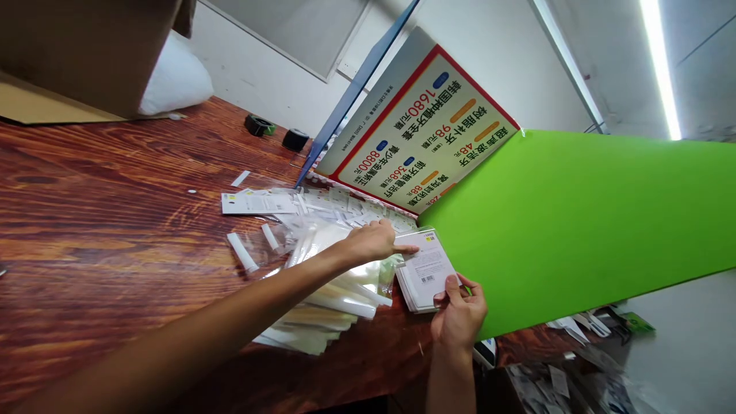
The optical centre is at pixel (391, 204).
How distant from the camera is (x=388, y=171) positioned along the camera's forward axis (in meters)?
0.724

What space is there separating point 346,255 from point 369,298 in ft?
0.390

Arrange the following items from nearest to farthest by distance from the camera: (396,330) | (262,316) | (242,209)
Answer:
(262,316) < (396,330) < (242,209)

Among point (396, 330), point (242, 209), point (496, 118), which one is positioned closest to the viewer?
point (396, 330)

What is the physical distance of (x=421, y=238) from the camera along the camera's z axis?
35.7 centimetres

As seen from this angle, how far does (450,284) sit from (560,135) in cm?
64.4

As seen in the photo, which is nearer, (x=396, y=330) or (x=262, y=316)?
(x=262, y=316)

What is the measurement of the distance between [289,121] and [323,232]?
182.4 cm

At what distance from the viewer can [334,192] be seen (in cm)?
68.8

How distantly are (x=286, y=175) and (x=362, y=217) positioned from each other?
32.4 centimetres

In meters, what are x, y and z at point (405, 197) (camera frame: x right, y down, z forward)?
(0.062, -0.044, 0.828)

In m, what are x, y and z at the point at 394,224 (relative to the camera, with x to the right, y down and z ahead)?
(0.009, 0.095, 0.689)

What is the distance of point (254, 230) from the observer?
0.373 metres

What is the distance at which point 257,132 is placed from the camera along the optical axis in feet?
2.371

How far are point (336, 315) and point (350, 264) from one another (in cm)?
16.9

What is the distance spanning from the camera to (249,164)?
0.553 meters

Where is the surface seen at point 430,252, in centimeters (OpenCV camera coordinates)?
(7.3, 11.7, 34.3)

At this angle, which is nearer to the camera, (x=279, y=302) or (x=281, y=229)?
(x=279, y=302)

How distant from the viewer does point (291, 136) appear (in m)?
0.777

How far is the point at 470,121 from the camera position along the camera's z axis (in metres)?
0.602

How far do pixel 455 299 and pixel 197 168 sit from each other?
2.182ft

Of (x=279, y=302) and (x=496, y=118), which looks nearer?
(x=279, y=302)

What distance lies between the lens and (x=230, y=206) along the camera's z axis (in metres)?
0.380
